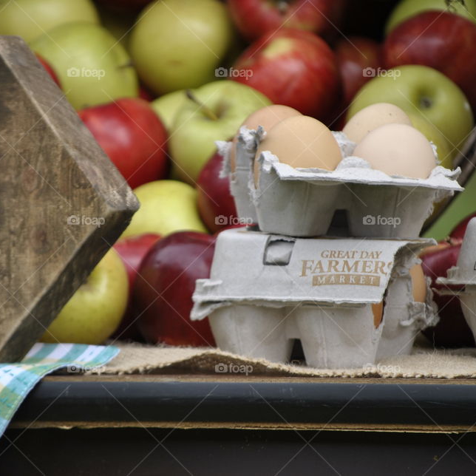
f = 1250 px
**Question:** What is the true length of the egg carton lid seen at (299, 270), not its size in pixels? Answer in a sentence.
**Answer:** It measures roughly 0.118 meters.

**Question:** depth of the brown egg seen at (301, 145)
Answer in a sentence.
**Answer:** I'd say 0.624 meters.

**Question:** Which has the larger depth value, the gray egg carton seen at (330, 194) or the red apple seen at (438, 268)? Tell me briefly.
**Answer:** the red apple

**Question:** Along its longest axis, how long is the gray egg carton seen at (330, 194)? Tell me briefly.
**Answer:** 0.116 meters end to end.

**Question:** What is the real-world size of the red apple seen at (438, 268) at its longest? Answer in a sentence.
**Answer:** My estimate is 0.079 meters.

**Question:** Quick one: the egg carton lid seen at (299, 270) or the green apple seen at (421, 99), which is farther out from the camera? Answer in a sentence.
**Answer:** It's the green apple.

